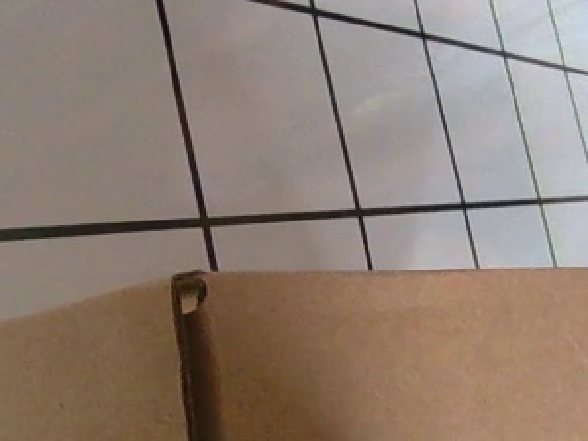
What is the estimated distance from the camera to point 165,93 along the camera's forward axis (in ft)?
0.97

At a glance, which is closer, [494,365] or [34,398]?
[34,398]

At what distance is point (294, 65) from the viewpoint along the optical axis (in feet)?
1.19

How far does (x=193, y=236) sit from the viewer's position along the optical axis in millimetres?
289

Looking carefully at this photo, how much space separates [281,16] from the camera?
36.3 cm

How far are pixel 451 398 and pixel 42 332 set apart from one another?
56 mm

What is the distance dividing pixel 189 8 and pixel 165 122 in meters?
0.06

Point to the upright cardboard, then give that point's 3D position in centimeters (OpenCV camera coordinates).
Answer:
[361,428], at (0.8, 2.5, 9.2)

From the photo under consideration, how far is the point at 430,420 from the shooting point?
0.340 feet

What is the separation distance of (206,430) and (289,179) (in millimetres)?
265

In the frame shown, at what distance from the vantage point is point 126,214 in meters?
0.27

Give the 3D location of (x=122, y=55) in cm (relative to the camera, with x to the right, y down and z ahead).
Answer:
(-6.3, -6.0, 28.4)

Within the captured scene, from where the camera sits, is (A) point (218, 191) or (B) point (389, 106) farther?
(B) point (389, 106)

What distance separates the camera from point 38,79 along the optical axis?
254mm

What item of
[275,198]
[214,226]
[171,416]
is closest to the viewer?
[171,416]

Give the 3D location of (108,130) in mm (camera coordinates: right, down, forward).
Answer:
(-66, -32, 271)

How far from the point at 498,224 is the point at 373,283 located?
0.39 metres

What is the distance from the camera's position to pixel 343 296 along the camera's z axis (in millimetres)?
98
